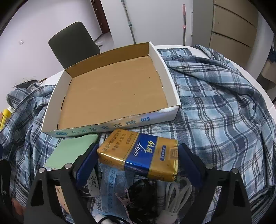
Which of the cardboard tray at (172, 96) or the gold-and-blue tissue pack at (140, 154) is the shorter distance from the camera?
the gold-and-blue tissue pack
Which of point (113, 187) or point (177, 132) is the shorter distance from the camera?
point (113, 187)
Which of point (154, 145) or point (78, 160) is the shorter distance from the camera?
point (78, 160)
